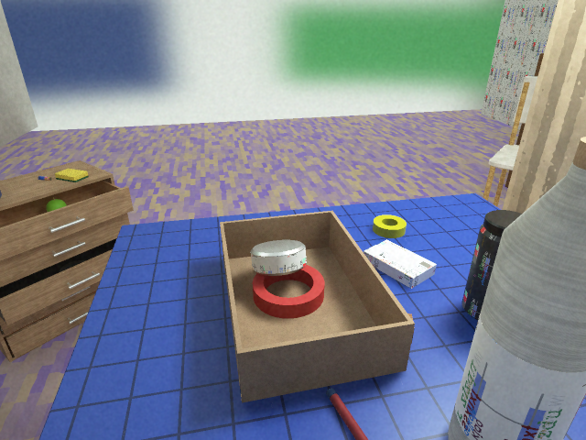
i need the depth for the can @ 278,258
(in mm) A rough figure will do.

Somewhere near 567 mm.

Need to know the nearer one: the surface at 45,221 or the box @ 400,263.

The box @ 400,263 is nearer.

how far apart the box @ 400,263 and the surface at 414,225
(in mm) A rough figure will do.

Approximately 191 mm.

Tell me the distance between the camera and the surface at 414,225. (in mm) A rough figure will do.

813 mm, roughly.

